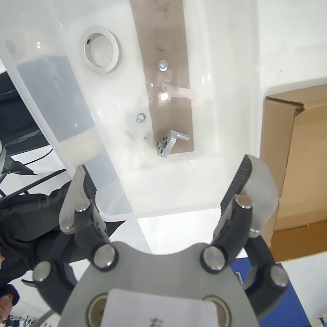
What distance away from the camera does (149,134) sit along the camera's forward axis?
0.236m

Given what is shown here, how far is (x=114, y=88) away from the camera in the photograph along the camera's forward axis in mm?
198

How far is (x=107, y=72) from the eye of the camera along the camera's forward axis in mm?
180

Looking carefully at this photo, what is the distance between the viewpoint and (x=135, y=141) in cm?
24.3

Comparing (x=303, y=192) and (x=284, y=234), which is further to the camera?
(x=284, y=234)

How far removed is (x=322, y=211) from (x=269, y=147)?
254 millimetres

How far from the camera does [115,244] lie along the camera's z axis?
64 mm

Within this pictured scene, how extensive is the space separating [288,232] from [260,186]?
37.0 cm

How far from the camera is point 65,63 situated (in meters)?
0.178

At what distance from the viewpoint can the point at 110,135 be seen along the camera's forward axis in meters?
0.236

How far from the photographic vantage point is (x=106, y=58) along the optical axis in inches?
7.06

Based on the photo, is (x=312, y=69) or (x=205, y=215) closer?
(x=312, y=69)

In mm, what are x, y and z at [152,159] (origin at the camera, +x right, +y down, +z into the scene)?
(-15, -8, 261)

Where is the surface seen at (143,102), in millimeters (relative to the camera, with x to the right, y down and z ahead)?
(-25, -89, 210)

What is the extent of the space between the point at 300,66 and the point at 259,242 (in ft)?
0.773

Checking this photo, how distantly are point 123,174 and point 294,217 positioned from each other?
0.379 m

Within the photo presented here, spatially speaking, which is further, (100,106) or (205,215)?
(205,215)

